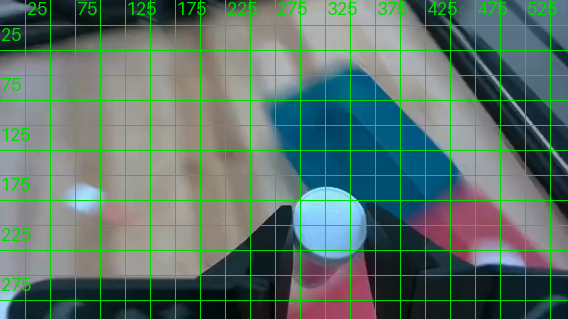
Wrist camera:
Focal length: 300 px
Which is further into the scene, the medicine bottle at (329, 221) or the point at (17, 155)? the point at (17, 155)
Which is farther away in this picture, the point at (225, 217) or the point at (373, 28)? the point at (373, 28)
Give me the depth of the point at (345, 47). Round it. 47 cm
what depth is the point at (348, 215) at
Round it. 10 cm
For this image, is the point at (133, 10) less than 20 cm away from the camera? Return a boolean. false
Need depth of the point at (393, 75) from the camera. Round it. 45 cm
